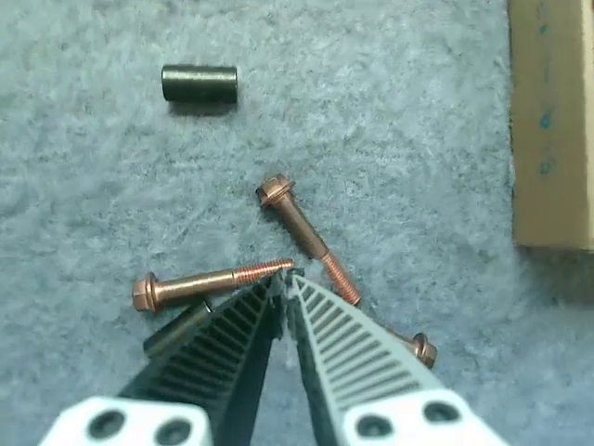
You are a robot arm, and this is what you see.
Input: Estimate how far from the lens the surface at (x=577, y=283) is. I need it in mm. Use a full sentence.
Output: The distance from the camera to the surface at (x=577, y=283) is 233 millimetres.
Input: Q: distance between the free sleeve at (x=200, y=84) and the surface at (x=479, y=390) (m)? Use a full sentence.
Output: The estimated distance from the surface at (x=479, y=390) to the free sleeve at (x=200, y=84) is 0.211 metres.
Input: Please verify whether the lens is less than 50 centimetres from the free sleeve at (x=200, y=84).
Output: yes
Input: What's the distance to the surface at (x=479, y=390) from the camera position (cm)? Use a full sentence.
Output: The distance from the camera to the surface at (x=479, y=390) is 22.1 centimetres.
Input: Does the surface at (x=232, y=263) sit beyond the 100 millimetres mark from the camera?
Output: yes
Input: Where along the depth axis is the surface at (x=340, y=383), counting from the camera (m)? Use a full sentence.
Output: The estimated depth of the surface at (x=340, y=383) from the camera is 0.086 metres.
